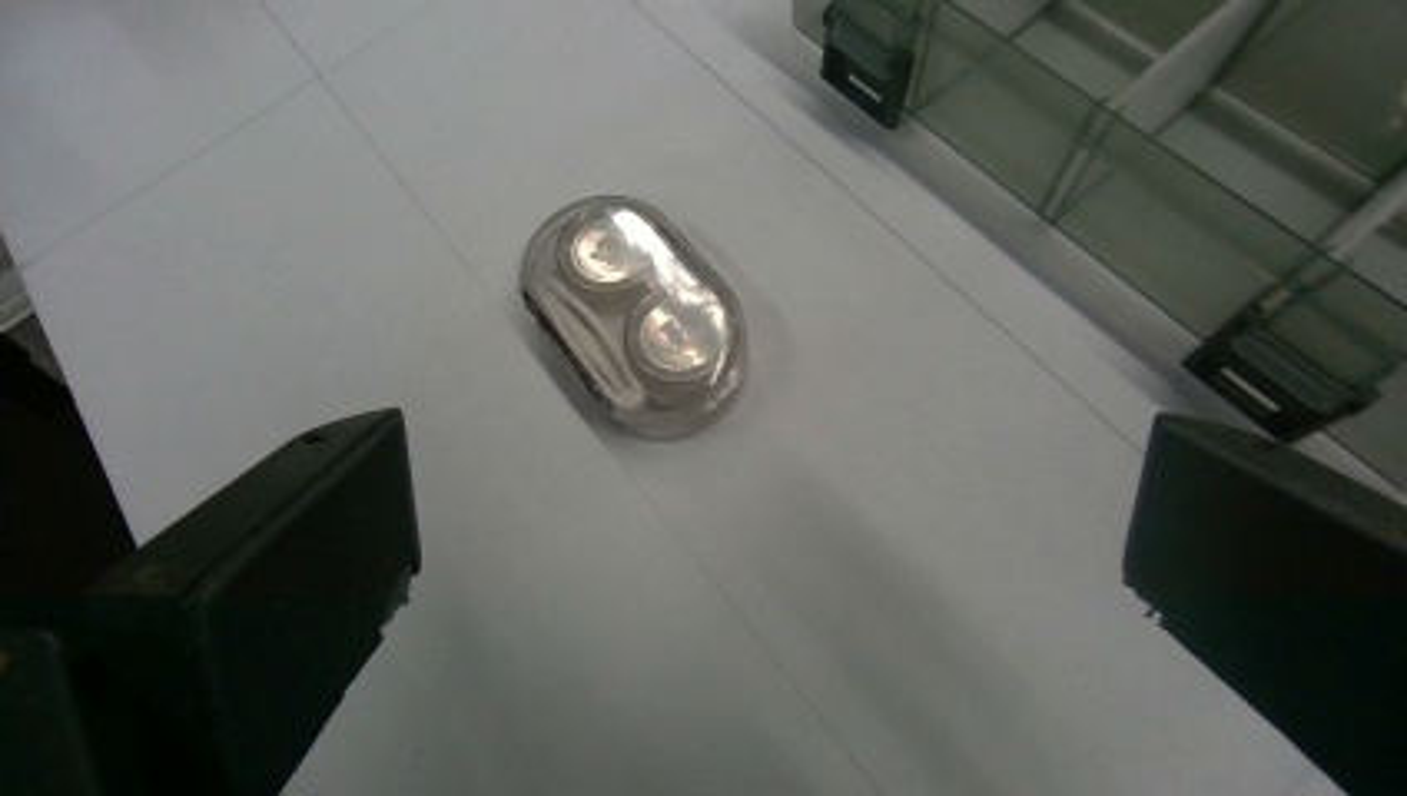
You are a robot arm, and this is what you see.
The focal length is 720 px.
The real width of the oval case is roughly 4 centimetres.
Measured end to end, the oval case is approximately 6 centimetres.
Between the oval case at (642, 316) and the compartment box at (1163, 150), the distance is 11 centimetres.
